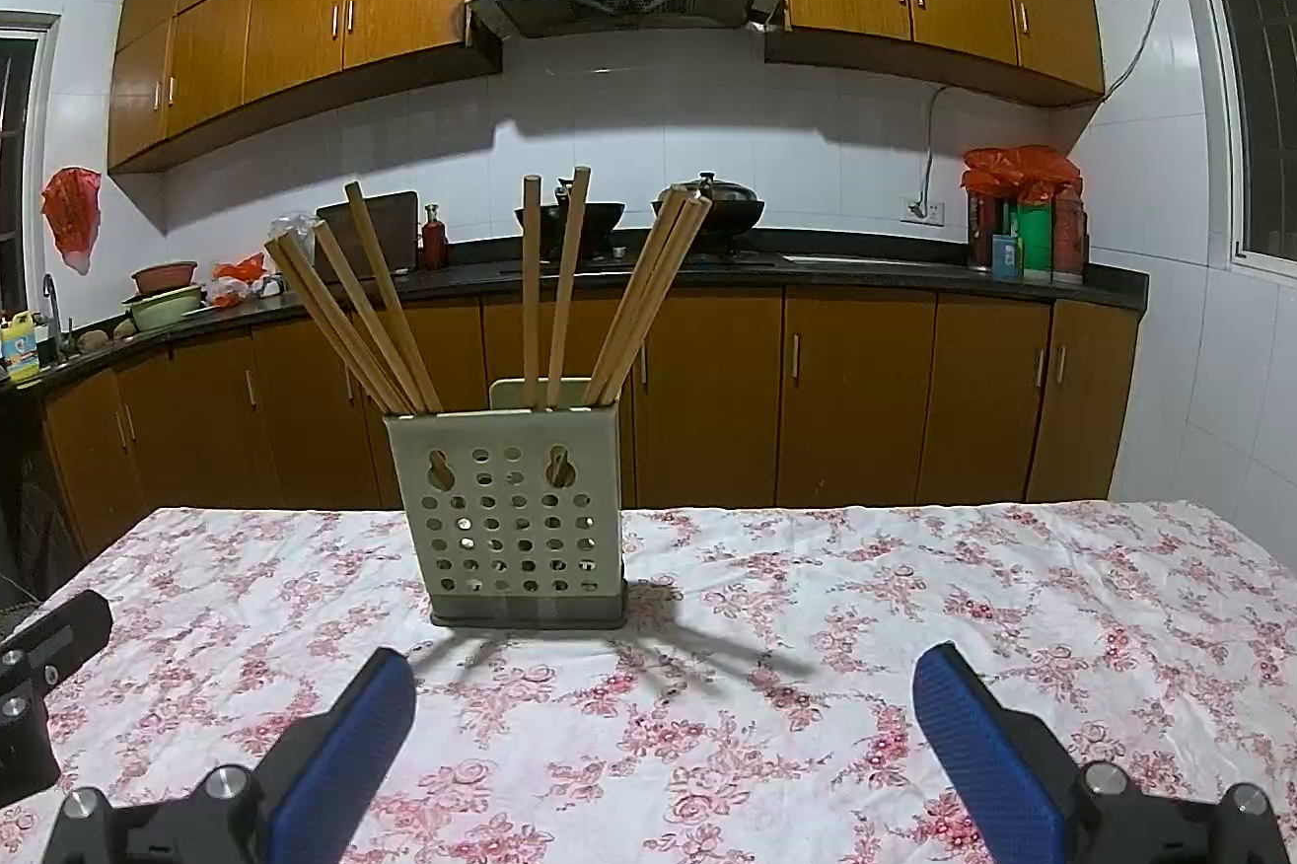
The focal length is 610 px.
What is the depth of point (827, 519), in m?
0.504
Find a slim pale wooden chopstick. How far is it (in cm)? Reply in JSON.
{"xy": [551, 396], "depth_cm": 32.2}
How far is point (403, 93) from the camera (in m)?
1.662
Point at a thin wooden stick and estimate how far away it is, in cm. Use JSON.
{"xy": [387, 352], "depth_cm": 28.4}
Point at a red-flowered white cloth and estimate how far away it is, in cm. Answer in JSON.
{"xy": [688, 833], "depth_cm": 23.2}
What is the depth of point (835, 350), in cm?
147.6
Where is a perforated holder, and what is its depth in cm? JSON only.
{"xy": [508, 495], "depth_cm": 33.4}
